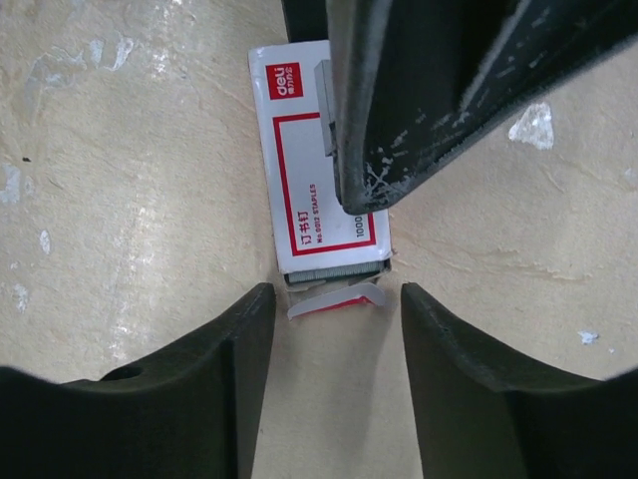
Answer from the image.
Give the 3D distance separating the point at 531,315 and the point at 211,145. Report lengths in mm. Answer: It's about 133 mm.
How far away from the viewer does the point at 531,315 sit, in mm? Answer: Its depth is about 162 mm.
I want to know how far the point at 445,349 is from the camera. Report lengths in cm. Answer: Maybe 8.5 cm.
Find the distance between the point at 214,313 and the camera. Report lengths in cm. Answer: It's roughly 15.5 cm from the lens.
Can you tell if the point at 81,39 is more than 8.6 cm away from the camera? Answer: Yep.
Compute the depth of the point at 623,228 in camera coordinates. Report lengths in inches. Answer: The depth is 6.2 in.
